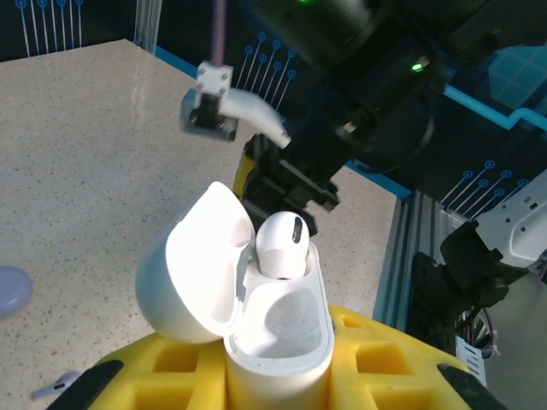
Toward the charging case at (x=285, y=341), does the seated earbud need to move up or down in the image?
Down
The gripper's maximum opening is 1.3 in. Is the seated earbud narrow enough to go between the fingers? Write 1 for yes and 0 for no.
1
